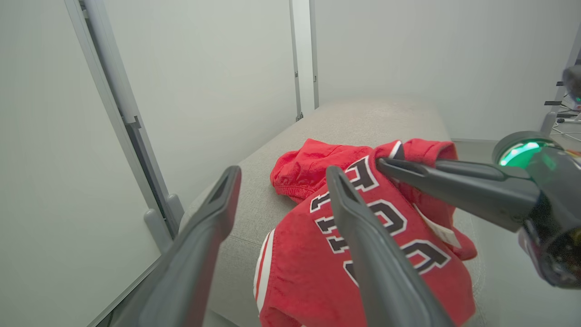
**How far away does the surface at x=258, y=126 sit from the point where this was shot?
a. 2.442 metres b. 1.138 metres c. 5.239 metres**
b

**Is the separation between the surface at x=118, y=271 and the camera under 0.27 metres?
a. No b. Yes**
a

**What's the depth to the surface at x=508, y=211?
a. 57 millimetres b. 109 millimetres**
b

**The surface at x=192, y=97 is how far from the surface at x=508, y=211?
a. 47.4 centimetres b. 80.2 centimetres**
b

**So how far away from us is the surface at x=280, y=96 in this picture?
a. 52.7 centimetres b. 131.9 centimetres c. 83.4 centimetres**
b

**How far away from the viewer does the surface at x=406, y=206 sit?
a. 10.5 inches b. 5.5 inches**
b

